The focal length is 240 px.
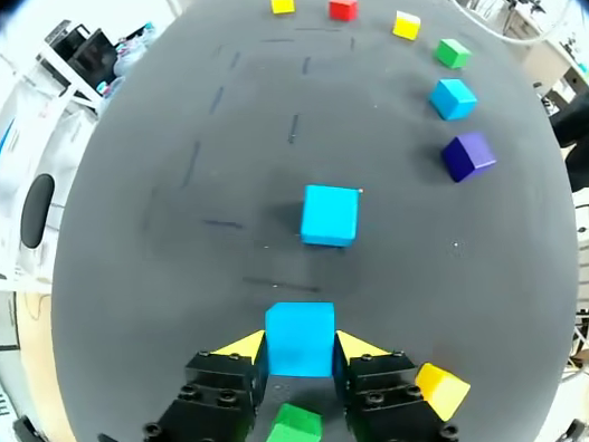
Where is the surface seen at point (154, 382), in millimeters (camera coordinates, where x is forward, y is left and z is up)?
(139, 123, -134)

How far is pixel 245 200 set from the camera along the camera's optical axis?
172 millimetres

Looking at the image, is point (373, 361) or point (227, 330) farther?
point (227, 330)

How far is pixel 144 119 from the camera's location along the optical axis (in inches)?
8.43

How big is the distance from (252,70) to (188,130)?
93mm

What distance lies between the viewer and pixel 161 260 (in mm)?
167

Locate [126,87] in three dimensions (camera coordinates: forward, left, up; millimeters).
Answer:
(246, 252, 211)

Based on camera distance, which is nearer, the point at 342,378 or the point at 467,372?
the point at 342,378

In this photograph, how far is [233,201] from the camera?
173mm

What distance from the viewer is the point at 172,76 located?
0.759ft

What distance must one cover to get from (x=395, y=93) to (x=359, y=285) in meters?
0.182

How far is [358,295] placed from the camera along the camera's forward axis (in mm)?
147

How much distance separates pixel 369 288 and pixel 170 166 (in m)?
0.193

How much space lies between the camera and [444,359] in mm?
126

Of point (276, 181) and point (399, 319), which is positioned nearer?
point (399, 319)

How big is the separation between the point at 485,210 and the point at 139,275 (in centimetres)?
30.1

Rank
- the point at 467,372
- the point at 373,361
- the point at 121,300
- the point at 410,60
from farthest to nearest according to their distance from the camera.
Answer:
the point at 410,60 > the point at 121,300 > the point at 467,372 > the point at 373,361

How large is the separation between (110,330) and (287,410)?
0.178 meters

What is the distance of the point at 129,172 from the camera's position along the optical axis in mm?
196

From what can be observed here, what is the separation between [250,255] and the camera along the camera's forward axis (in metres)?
0.161

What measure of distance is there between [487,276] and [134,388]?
1.073 ft

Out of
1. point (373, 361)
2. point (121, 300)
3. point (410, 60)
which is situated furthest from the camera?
point (410, 60)

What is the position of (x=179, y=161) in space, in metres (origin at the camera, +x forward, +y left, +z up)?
(0.190, 0.103, 0.056)
